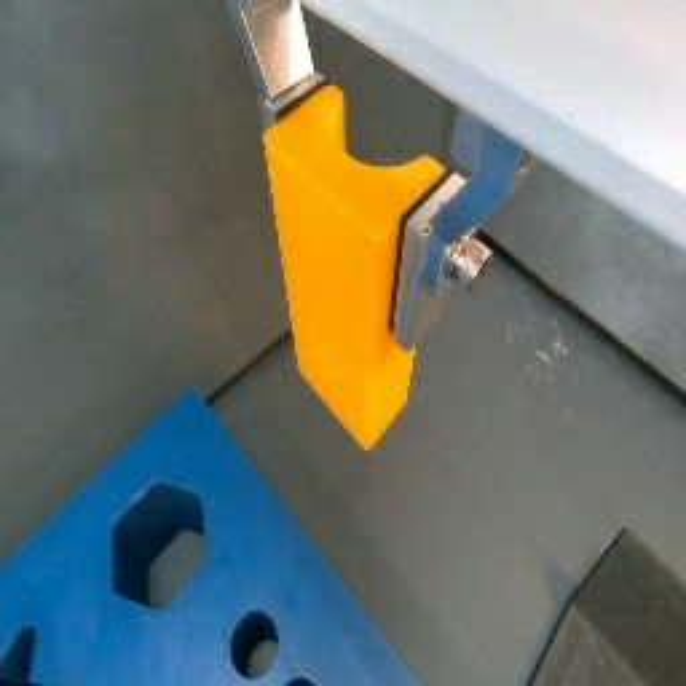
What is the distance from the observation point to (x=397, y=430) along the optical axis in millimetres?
270

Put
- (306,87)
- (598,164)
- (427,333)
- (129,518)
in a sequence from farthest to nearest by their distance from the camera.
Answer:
(427,333), (129,518), (306,87), (598,164)

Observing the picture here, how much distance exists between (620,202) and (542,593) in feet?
0.69

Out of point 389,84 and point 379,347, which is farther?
point 389,84

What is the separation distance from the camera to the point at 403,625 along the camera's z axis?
0.22 meters

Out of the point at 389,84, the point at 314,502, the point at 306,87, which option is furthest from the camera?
the point at 389,84

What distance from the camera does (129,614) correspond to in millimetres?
170

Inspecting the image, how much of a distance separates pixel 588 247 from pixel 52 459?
0.37 m

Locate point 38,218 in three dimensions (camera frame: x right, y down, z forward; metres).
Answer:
(-0.155, -0.049, 0.216)

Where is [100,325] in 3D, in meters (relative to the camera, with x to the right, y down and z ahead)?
(-0.131, -0.007, 0.233)

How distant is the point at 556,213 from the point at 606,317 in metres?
0.07

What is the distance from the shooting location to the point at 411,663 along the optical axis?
0.684 feet

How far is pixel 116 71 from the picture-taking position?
0.762ft

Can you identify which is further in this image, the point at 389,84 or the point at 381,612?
the point at 389,84

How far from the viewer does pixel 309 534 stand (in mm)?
237

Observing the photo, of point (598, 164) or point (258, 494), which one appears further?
point (258, 494)

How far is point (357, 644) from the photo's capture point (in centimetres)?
16.7

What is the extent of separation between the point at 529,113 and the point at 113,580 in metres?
0.20

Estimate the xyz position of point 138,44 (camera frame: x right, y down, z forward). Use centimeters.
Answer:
(-11.3, -12.9, 23.8)

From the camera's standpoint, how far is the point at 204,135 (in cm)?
25.9

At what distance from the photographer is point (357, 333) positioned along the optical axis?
0.14 m

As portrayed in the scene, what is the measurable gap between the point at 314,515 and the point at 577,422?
7.09 inches

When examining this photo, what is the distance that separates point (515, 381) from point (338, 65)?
0.21m
